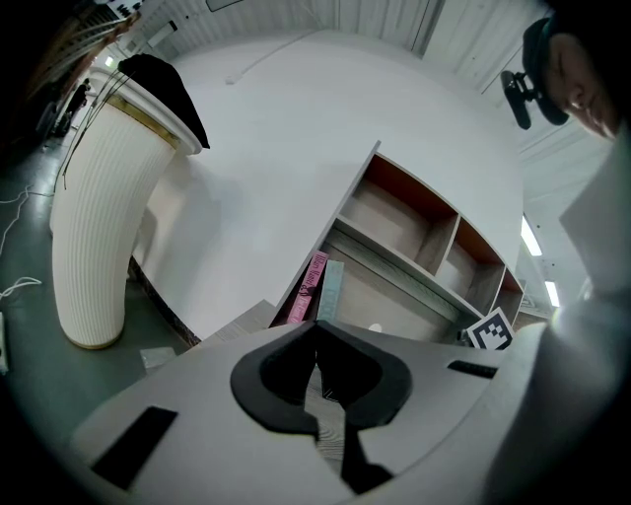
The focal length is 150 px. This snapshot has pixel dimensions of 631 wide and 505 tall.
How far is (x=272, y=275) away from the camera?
0.487 metres

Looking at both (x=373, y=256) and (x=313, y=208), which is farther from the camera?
(x=313, y=208)

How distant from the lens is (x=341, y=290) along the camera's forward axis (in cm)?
46.3

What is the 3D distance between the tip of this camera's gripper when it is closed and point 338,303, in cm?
37.8

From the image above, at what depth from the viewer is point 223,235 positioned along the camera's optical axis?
505 mm

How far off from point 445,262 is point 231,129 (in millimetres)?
1061

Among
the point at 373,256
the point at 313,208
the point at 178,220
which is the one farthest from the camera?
the point at 178,220

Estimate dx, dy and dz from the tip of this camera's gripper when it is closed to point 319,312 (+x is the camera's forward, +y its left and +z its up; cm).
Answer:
(18.8, -0.3, -7.6)

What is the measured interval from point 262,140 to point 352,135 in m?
0.361

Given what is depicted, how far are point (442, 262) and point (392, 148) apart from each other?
46.0cm

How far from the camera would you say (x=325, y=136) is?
493 mm

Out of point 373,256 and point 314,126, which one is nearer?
point 373,256

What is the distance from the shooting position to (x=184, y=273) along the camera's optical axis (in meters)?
0.516

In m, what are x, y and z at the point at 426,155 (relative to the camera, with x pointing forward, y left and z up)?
(0.464, -0.458, 0.392)

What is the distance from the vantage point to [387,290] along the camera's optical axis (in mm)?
451

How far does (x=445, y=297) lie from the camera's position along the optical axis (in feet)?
1.264

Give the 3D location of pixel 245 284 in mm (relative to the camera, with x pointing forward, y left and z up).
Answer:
(493, 243, -120)

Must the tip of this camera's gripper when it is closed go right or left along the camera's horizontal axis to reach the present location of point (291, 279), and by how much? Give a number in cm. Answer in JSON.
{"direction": "left", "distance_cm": 8.5}

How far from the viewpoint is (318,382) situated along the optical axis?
0.254m

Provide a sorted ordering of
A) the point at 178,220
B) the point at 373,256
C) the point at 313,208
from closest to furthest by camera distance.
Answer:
the point at 373,256, the point at 313,208, the point at 178,220

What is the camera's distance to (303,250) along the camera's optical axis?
482 millimetres

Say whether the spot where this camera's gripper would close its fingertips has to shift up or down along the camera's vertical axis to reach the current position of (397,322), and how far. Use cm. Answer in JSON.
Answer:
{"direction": "down", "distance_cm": 19.3}

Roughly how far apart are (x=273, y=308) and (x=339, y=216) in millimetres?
349

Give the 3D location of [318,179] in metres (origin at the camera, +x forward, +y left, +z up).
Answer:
(0.488, -0.015, 0.250)

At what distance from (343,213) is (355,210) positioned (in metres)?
0.041

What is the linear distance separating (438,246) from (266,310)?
1.782ft
